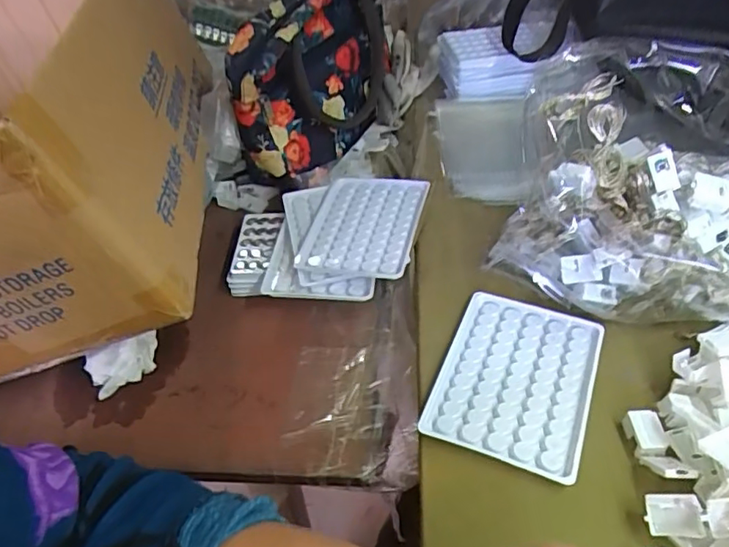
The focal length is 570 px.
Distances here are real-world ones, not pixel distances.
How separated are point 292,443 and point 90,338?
6.30 inches

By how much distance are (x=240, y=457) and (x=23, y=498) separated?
14.3cm

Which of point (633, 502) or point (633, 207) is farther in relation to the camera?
point (633, 207)

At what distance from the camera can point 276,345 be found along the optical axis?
47.3 cm

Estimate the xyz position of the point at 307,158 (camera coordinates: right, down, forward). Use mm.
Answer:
(-59, -119, 592)

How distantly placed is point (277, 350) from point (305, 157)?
21.8 cm

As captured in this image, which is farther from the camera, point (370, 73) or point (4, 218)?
point (370, 73)

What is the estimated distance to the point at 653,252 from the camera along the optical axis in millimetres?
380

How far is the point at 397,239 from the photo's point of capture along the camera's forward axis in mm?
493

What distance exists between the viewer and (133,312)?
0.386 meters

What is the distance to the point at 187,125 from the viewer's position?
19.74 inches

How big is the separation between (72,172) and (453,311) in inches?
10.47

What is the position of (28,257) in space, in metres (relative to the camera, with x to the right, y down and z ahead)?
(-0.199, -0.009, 0.341)

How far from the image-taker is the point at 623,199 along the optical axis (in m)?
0.388

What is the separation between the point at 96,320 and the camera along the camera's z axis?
0.387 meters

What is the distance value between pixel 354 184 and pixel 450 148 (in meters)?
0.105

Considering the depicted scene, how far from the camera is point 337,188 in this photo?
0.553m

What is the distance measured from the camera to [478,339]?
405 millimetres

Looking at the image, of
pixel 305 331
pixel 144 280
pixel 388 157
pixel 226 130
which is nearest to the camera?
pixel 144 280

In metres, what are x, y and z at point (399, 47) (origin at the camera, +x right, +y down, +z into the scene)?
(0.041, -0.269, 0.685)

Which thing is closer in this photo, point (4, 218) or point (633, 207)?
point (4, 218)

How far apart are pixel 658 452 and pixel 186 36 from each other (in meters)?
0.622

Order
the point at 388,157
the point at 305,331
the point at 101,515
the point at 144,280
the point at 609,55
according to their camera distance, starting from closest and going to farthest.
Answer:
the point at 101,515, the point at 144,280, the point at 609,55, the point at 305,331, the point at 388,157
